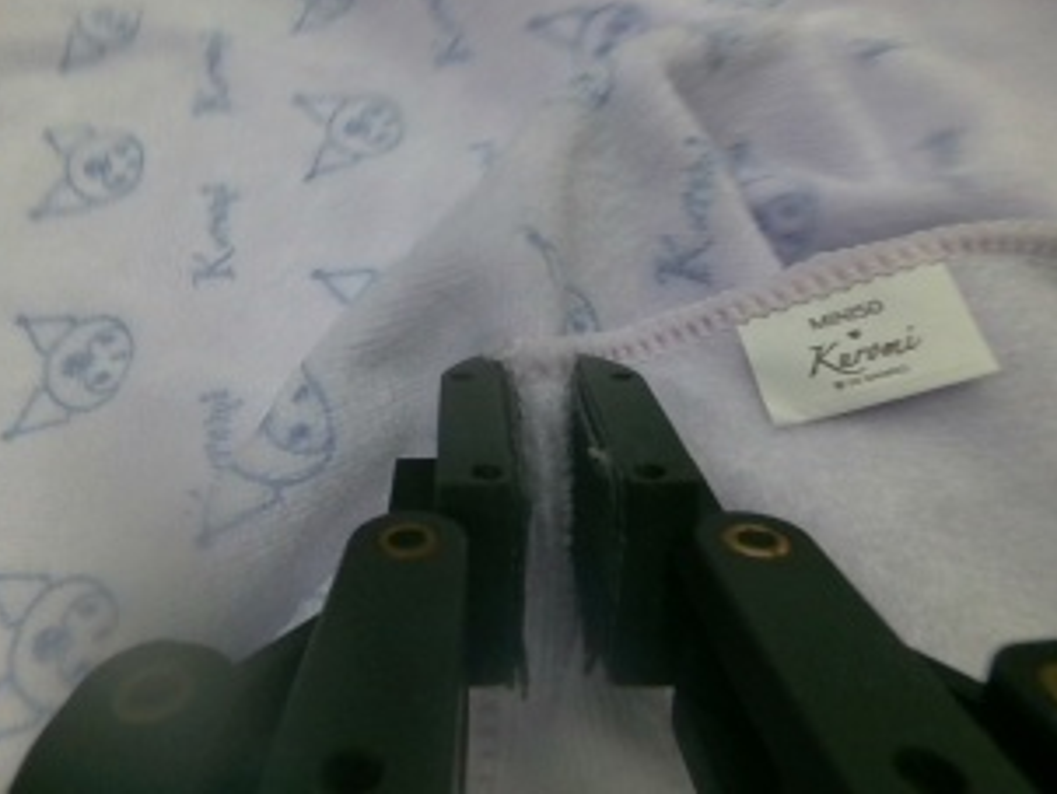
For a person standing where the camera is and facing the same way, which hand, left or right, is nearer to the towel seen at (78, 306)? left
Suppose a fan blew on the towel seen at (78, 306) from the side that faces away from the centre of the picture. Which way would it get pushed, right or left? right
